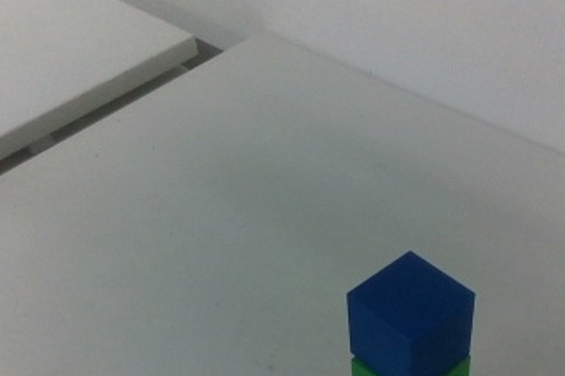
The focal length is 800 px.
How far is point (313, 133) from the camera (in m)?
0.81
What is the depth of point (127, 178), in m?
0.78
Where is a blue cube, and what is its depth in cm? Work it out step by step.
Position in the image: (407, 305)
Endpoints: (368, 278), (455, 365)
Span in pixels = √((455 − 368)² + (365 − 278)²) = 123 px
True span ≈ 6.8 cm
Distance from the camera = focal length × true span ÷ span in pixels = 800 × 6.8 ÷ 123 = 44.2 cm
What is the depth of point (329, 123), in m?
0.82
